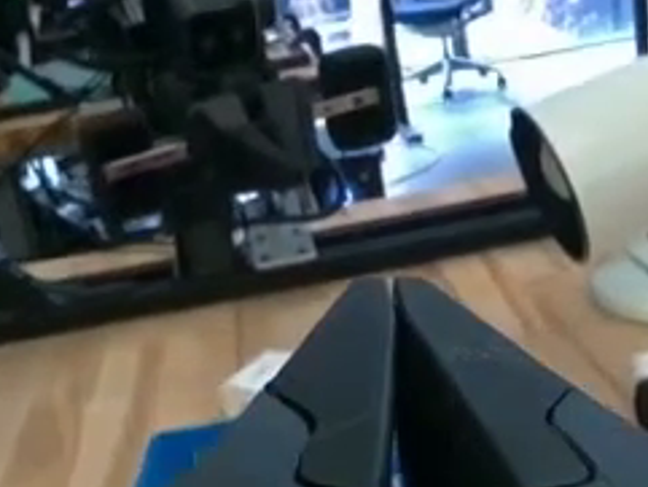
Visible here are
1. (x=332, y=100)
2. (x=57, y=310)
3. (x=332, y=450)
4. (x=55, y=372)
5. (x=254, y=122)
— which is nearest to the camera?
(x=332, y=450)

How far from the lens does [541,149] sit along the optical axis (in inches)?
21.88

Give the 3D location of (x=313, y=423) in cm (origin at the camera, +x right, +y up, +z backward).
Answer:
(-0.1, -1.4, -7.1)

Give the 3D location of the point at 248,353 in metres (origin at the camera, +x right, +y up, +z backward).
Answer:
(-0.052, -0.075, -0.615)

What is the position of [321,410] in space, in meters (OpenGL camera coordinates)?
(0.000, -0.013, -0.073)

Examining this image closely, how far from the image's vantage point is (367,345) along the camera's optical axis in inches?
3.38

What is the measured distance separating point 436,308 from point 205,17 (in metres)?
0.429

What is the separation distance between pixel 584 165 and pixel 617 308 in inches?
4.32

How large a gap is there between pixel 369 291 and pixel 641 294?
20.33 inches

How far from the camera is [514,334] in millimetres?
577

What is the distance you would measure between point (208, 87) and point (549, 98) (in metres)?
0.216

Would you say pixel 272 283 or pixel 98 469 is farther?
pixel 272 283

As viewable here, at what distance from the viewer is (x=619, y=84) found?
537 mm

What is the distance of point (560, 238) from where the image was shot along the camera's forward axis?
0.593 meters

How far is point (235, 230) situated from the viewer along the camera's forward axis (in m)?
0.708

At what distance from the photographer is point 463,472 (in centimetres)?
7.6

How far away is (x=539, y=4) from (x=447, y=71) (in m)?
0.636

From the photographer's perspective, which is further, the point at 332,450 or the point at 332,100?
the point at 332,100

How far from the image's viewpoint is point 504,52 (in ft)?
14.287

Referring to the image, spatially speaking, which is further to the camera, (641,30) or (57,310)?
(641,30)

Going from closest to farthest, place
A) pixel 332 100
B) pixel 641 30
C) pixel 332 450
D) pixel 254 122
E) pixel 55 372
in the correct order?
pixel 332 450 < pixel 254 122 < pixel 332 100 < pixel 55 372 < pixel 641 30

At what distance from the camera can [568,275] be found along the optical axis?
64.2cm

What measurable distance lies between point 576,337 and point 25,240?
1444mm
